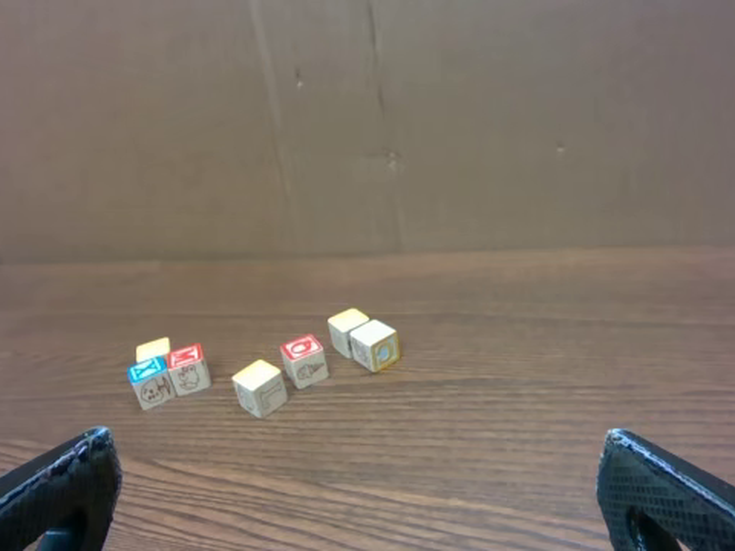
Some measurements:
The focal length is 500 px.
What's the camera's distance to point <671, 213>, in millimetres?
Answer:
roughly 548 millimetres
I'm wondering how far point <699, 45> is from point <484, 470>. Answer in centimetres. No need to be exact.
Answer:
roughly 45 centimetres
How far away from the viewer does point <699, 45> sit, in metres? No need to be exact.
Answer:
roughly 0.48 metres
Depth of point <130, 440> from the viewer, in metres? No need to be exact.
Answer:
roughly 0.39 metres
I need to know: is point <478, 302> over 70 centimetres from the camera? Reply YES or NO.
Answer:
NO
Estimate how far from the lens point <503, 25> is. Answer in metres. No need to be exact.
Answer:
roughly 0.52 metres
